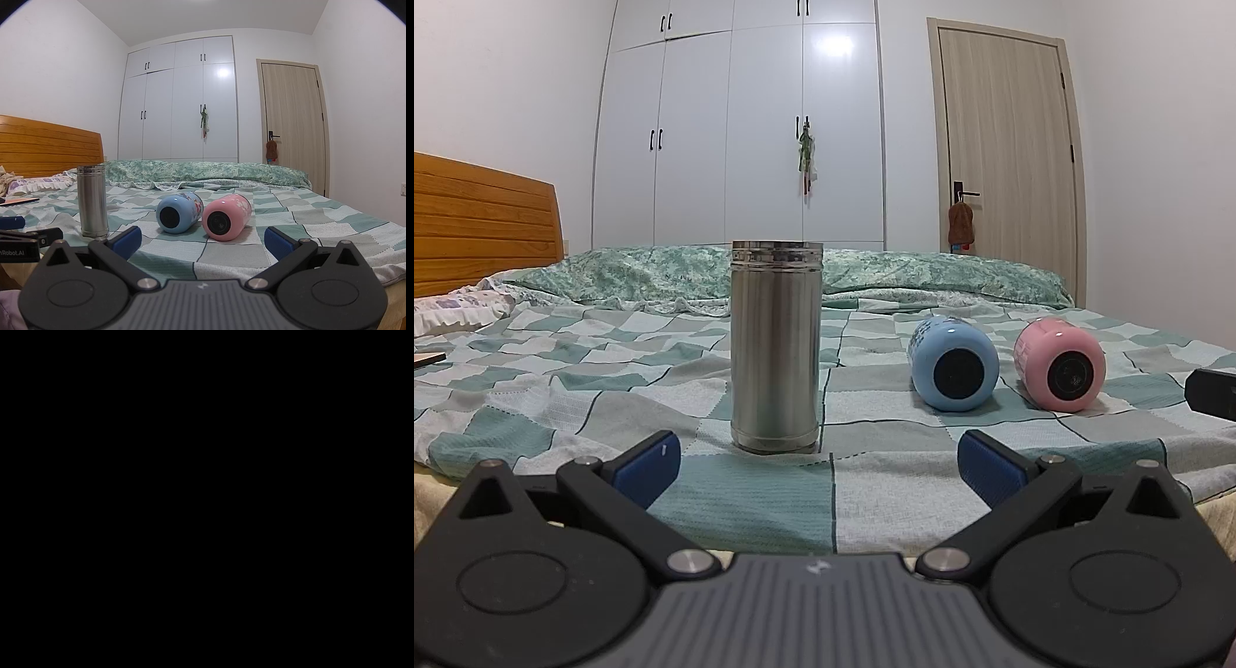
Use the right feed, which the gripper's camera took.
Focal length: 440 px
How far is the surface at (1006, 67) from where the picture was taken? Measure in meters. Around 2.083 meters
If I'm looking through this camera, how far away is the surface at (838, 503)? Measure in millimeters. Around 215 millimeters
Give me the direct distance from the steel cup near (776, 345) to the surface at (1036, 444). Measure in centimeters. Around 19.9 centimeters
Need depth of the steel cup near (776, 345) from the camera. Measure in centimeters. Around 27.8 centimeters
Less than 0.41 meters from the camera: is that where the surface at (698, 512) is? Yes
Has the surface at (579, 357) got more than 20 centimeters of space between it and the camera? Yes
